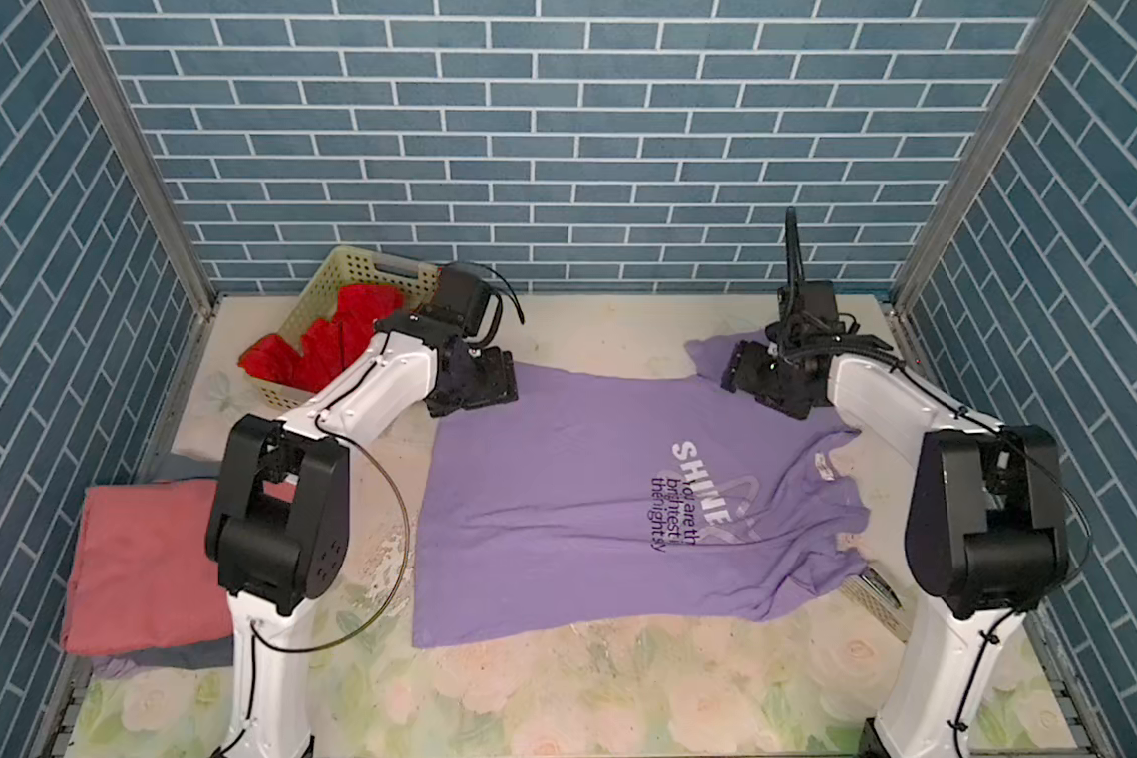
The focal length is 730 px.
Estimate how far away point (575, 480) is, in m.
1.011
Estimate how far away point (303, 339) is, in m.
1.145
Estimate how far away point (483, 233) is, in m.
1.182
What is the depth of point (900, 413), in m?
0.629
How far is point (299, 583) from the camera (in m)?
0.547
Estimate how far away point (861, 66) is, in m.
0.968
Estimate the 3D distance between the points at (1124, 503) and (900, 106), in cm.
56.6
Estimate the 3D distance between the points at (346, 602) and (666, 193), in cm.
73.9
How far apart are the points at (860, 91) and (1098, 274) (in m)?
0.366
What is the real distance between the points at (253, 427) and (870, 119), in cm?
92.3
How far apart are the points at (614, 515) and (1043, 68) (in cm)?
79.9
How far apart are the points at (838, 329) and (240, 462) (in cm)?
62.5
